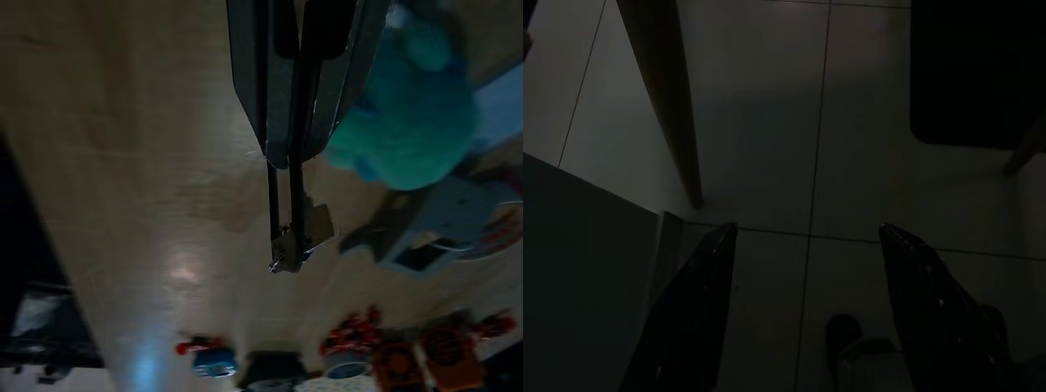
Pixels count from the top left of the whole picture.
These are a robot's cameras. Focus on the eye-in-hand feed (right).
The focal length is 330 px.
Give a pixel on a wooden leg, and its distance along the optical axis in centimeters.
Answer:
(666, 98), 36.0 centimeters

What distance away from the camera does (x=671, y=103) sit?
14.58 inches

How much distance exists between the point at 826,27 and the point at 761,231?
0.538 metres

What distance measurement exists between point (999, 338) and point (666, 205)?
708 mm

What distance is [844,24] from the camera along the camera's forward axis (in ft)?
2.686

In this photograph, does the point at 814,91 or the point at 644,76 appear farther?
the point at 814,91

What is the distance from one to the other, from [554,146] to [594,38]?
0.978 ft

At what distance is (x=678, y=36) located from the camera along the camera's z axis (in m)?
0.313

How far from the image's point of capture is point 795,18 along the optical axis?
2.702 feet

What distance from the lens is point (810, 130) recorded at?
74.6 cm

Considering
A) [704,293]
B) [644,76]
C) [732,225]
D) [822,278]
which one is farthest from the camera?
[822,278]

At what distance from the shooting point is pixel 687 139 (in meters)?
0.450

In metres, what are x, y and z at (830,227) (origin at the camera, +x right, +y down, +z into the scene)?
(0.096, 0.065, 0.688)

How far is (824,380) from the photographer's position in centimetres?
61.9

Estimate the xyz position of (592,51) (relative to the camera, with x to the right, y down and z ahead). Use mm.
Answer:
(-486, -369, 819)

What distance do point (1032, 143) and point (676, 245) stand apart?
28.21 inches

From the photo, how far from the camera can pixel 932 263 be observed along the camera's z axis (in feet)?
0.268

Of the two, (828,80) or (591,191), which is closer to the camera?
(591,191)
